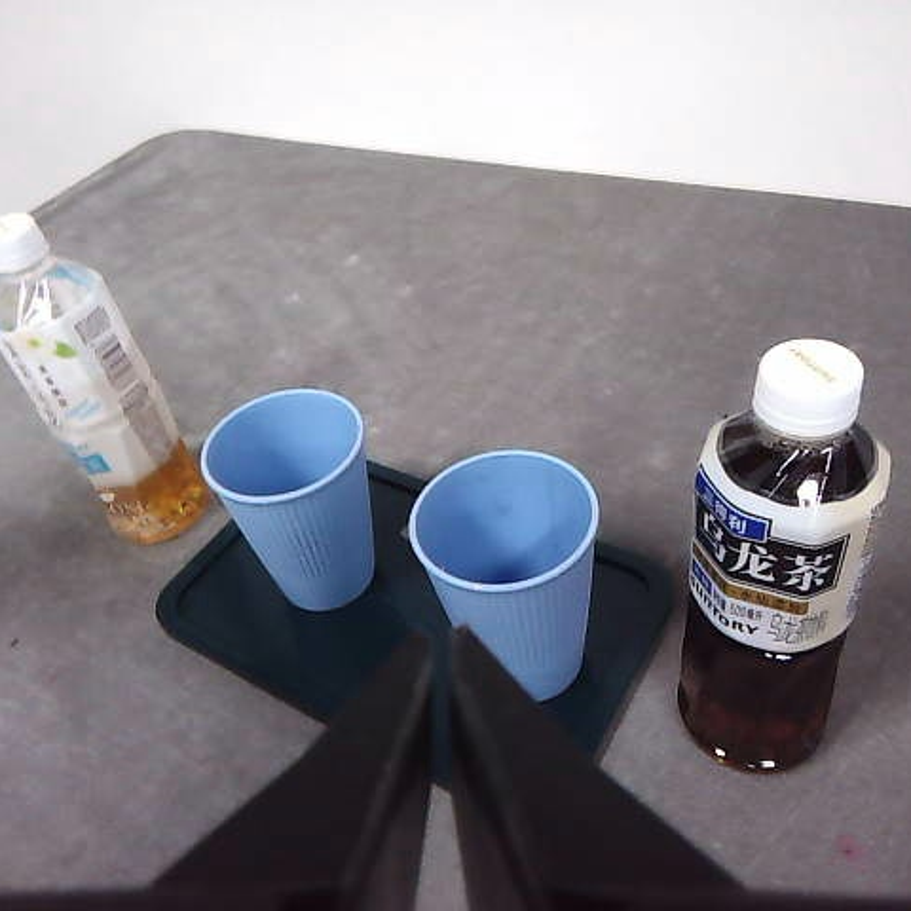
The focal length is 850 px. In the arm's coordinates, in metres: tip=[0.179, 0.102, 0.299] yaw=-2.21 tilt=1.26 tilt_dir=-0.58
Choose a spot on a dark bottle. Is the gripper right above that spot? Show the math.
Dark bottle: at (773, 553)
Where the gripper would land: below the image
Gap right in the image ≈ 0.087 m
Gap up in the image ≈ 0.116 m
Image right, in the arm's axes = (cos(yaw), sin(yaw)) = (cos(-2.21), sin(-2.21)) = (-0.597, -0.803)
Image up, in the arm's axes = (-sin(yaw), cos(yaw)) = (0.803, -0.597)
Move = gap right × image right + gap up × image up = 0.087 × (-0.597, -0.803) + 0.116 × (0.803, -0.597) = (0.041, -0.139) m
Target = tip + move = (0.179, 0.102) + (0.041, -0.139) = (0.220, -0.037) m
Distance to move = √(0.041² + (-0.139)²) = 0.145 m
Lined up (within 0.02 m)? 0.145 ≥ 0.02, so no
